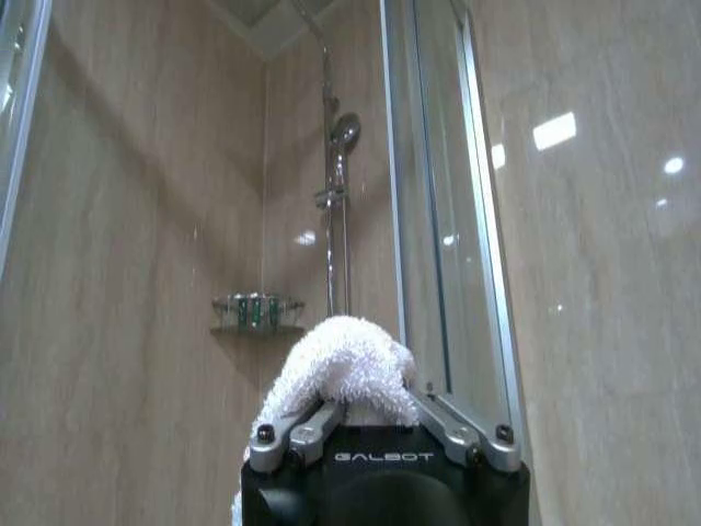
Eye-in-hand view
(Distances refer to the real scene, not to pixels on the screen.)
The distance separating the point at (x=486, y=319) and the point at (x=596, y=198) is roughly 0.3 m.
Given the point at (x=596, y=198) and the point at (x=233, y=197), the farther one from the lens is the point at (x=233, y=197).
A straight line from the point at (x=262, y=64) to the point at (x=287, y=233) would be 0.7 m long.
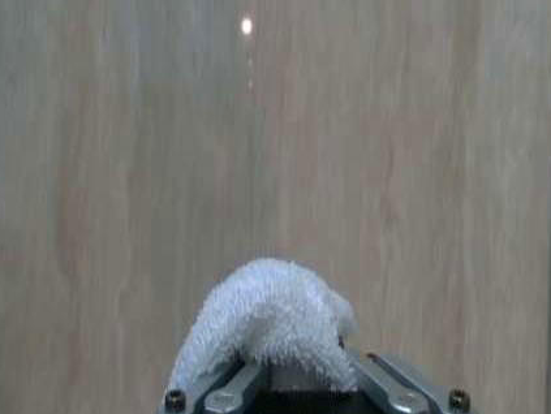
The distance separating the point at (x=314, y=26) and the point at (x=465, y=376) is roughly 0.2 m.
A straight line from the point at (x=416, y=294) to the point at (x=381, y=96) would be 0.1 m long.
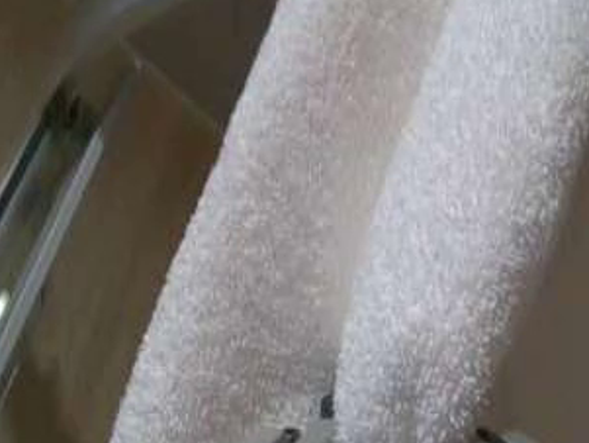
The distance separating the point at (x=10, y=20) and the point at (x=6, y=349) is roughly 0.7 m.
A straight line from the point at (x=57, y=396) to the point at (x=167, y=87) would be 0.4 m long.
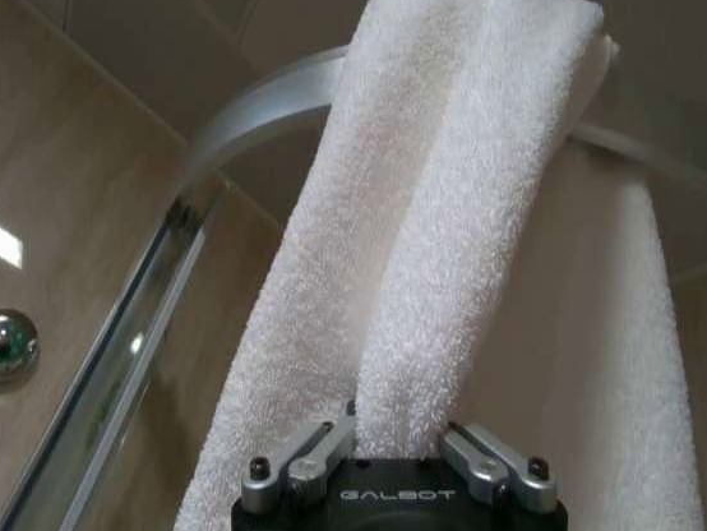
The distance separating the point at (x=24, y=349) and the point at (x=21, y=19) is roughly 0.6 m.
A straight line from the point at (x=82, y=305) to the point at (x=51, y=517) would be 0.6 m long.
